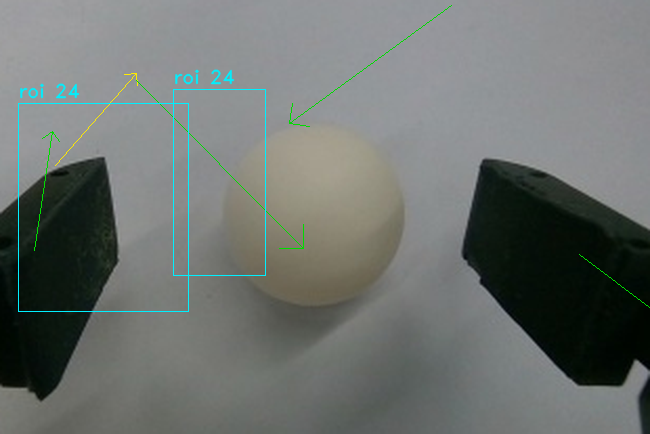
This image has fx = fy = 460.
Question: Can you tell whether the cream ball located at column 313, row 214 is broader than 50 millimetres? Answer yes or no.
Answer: no

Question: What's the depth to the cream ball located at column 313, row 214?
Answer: 86 millimetres

